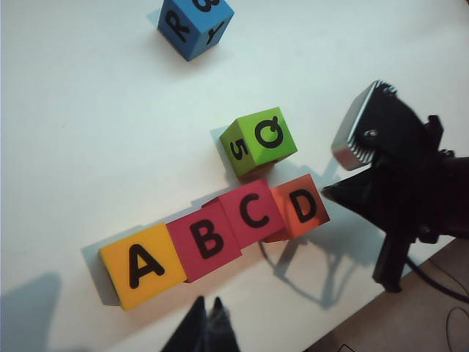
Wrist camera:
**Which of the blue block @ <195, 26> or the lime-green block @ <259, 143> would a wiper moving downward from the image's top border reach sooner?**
the blue block

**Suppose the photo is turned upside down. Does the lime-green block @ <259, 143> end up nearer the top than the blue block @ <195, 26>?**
yes

